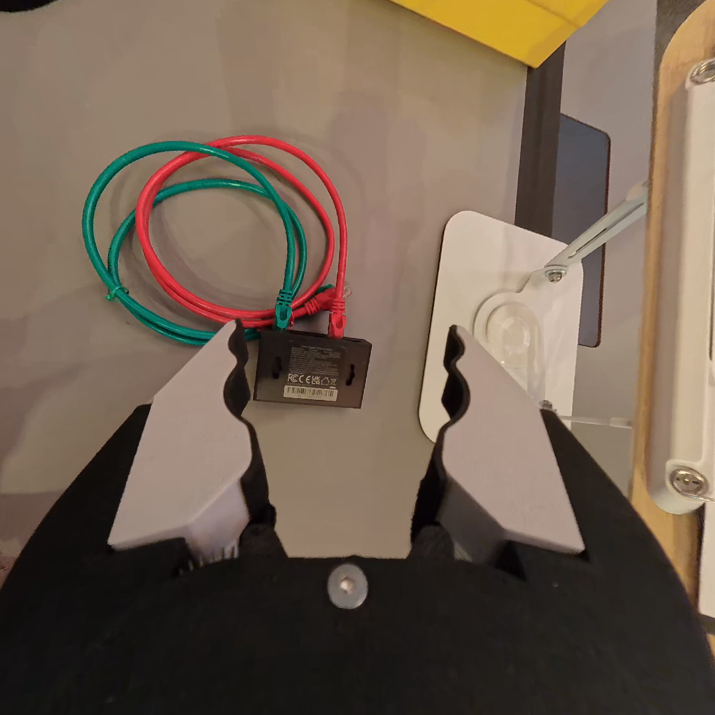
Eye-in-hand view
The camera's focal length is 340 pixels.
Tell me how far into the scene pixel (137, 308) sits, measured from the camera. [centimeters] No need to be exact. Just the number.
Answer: 22
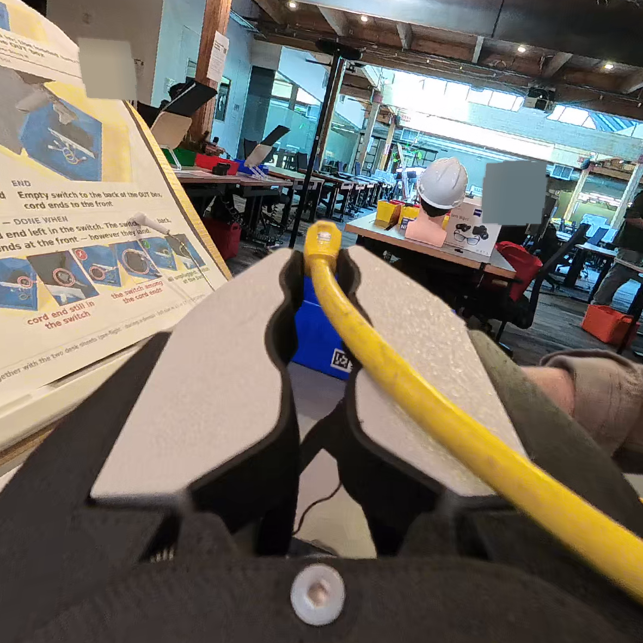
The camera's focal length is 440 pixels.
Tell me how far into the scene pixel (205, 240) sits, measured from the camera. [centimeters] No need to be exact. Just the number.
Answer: 38
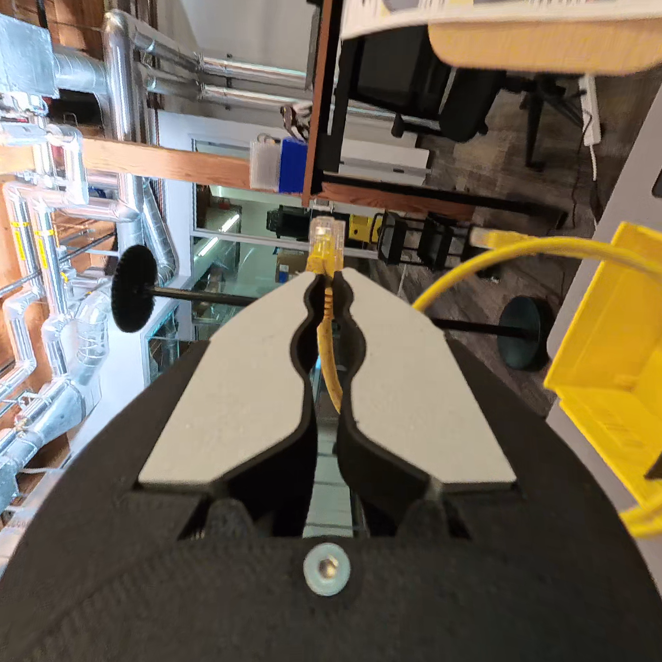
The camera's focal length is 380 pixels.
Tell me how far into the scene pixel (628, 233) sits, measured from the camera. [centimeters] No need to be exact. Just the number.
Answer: 38
